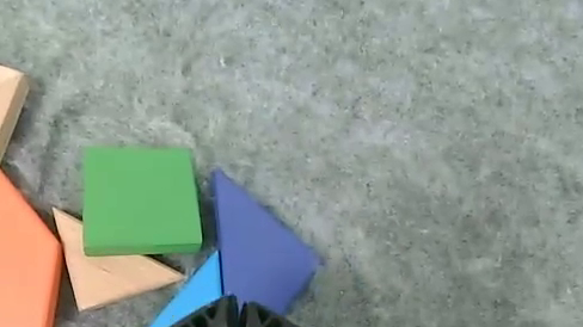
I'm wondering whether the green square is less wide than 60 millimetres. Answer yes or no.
yes
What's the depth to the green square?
about 169 millimetres
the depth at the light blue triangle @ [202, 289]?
about 170 millimetres
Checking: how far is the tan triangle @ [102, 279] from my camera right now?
about 167 millimetres
